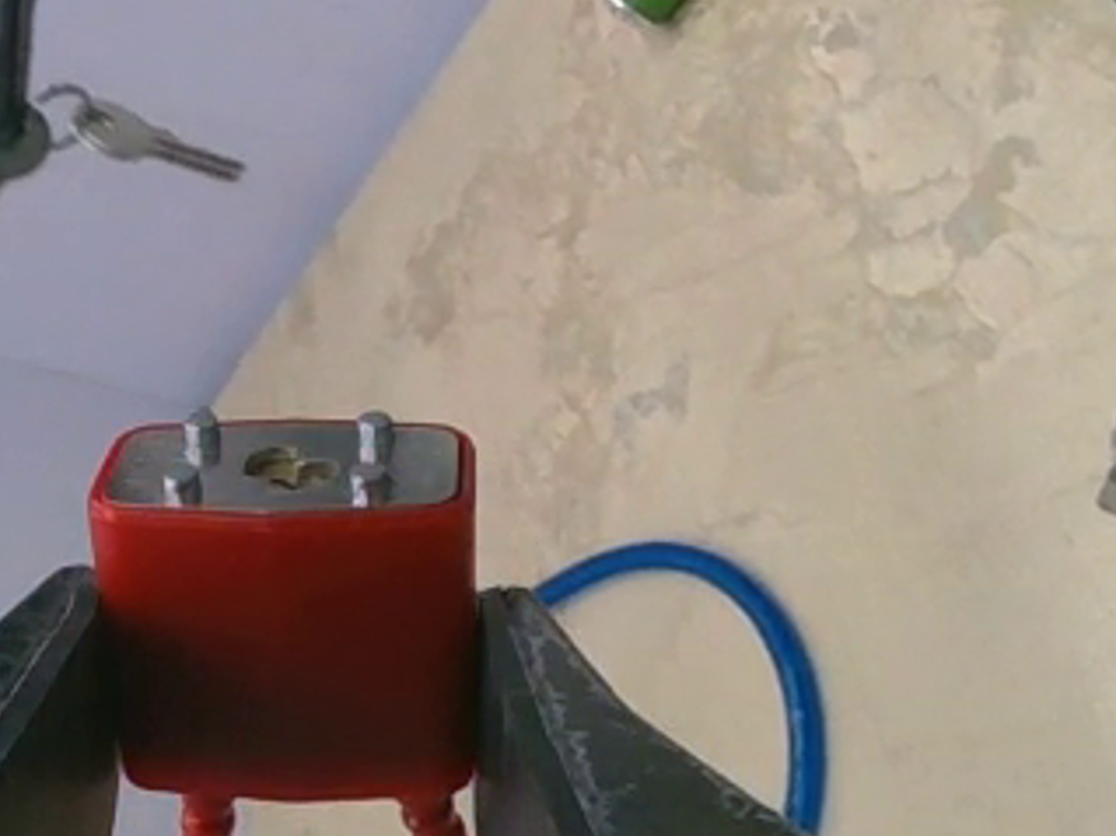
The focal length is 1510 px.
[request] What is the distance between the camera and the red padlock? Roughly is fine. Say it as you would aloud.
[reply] Twelve centimetres.
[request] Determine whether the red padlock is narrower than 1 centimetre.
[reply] Nope.
